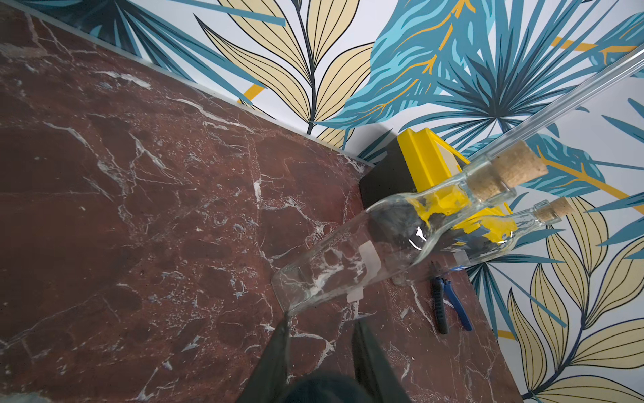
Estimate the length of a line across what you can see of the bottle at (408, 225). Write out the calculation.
Actual size ≈ 27.8 cm
Opposite edges: (280, 304), (530, 150)
Size in pixels = √((530 - 280)² + (304 - 150)²) = 294 px
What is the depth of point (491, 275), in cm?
65.8
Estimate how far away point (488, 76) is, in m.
0.508
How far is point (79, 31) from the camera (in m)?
0.305
